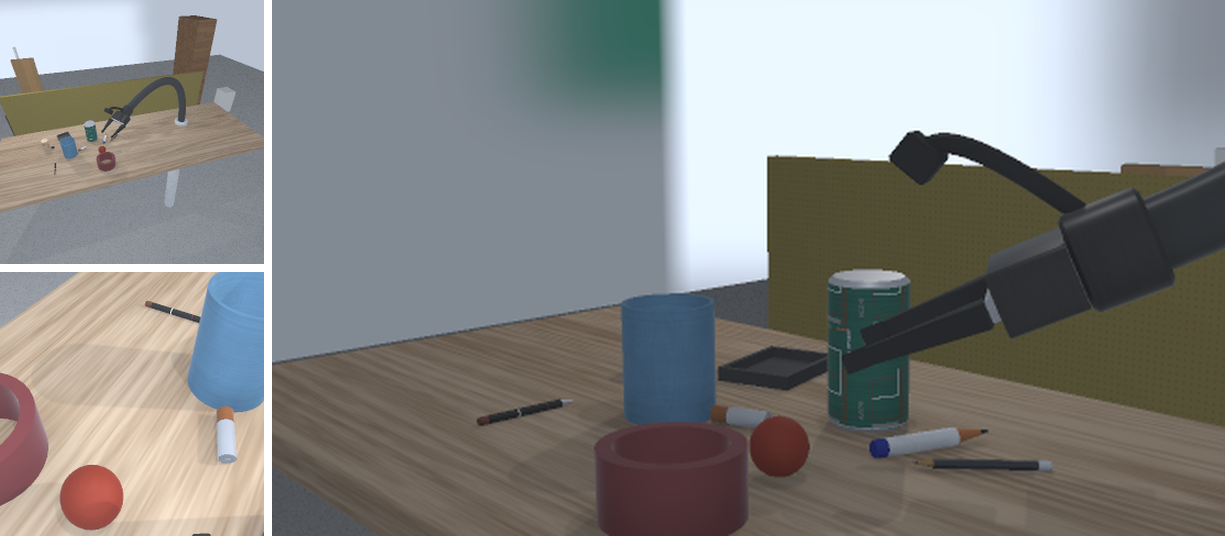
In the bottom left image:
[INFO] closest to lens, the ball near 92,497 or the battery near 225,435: The ball.
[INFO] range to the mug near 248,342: 222 millimeters.
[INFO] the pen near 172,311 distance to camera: 376 millimeters.
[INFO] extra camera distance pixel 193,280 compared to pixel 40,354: 112 millimeters.
